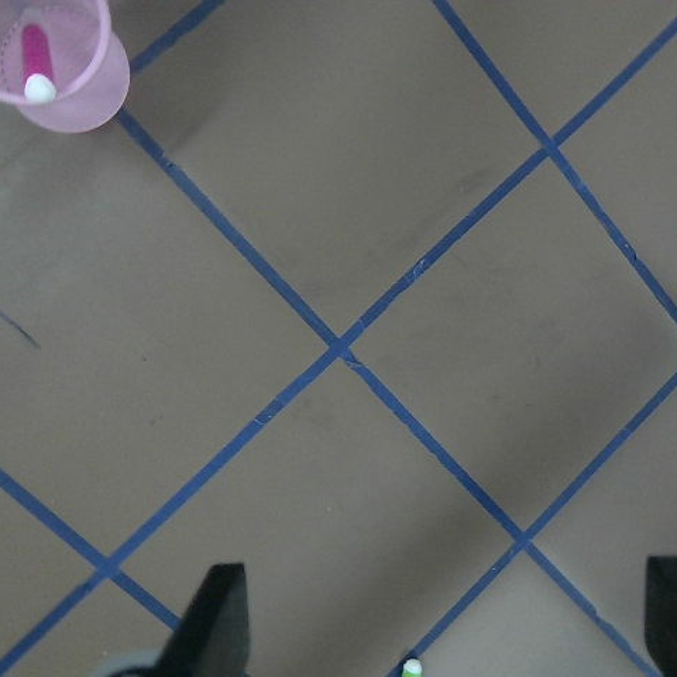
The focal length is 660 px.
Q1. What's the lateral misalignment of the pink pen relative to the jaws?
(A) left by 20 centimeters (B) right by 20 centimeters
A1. (A) left by 20 centimeters

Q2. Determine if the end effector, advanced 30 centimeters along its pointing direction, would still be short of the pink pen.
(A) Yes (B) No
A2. (B) No

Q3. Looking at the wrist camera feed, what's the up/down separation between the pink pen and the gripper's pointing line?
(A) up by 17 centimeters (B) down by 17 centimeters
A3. (A) up by 17 centimeters

